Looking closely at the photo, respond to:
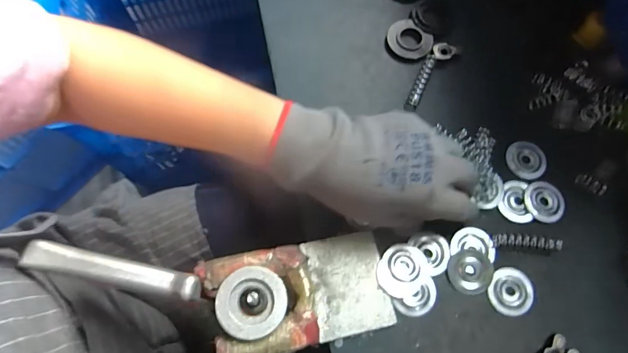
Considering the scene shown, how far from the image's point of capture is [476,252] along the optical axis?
1.033 ft

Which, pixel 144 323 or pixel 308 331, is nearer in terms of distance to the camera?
pixel 308 331

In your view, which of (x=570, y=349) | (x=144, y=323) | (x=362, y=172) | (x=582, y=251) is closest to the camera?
(x=362, y=172)

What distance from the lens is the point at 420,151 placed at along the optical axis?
0.257m

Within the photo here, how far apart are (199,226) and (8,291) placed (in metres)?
0.202

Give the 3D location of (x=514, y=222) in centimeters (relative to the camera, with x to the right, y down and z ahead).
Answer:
(16.7, 3.8, 32.6)

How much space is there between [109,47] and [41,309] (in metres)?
0.178

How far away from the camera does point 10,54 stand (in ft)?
0.744

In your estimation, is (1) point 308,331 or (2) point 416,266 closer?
(1) point 308,331

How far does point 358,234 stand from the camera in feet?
1.035

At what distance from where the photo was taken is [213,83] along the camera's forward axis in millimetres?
278

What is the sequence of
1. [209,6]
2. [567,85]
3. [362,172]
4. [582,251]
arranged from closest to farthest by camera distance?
[362,172]
[582,251]
[567,85]
[209,6]

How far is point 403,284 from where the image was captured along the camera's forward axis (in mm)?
306

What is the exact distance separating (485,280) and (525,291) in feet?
0.107

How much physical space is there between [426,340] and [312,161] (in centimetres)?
16.4

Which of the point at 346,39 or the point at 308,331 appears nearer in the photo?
the point at 308,331

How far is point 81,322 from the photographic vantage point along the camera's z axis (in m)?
0.360

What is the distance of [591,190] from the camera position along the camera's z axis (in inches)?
12.97

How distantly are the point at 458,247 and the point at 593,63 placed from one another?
22.8 centimetres

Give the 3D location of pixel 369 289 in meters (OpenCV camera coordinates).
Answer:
(0.043, 0.087, 0.301)

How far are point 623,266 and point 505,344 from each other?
0.122 metres

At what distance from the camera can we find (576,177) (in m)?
0.334

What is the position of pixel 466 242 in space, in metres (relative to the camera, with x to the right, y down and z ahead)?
(0.123, 0.053, 0.318)
